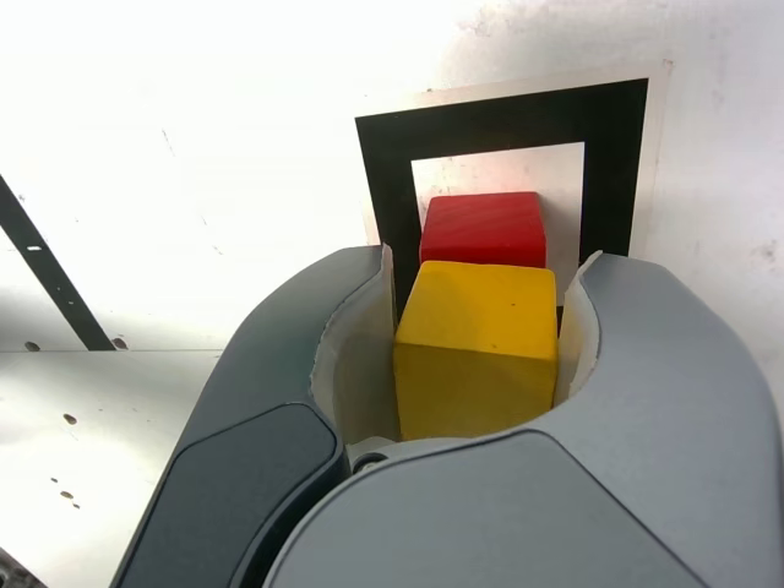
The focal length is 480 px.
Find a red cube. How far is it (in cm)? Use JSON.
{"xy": [482, 229], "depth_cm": 15.9}
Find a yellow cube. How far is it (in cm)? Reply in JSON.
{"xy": [477, 347], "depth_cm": 11.2}
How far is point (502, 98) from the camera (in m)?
0.161
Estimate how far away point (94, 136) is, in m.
0.197
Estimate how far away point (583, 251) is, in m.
0.188
